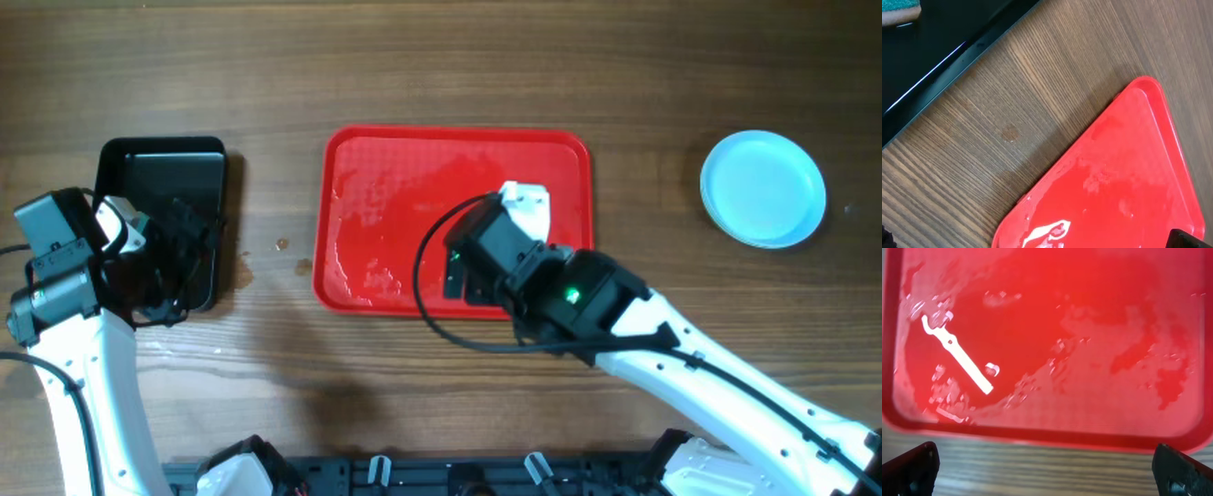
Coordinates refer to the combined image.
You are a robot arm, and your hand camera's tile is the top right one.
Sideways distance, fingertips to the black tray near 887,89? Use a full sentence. To line the gripper up with the black tray near 887,89, it needs to move 106 millimeters to the left.
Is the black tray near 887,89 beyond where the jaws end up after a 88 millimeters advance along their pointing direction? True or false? true
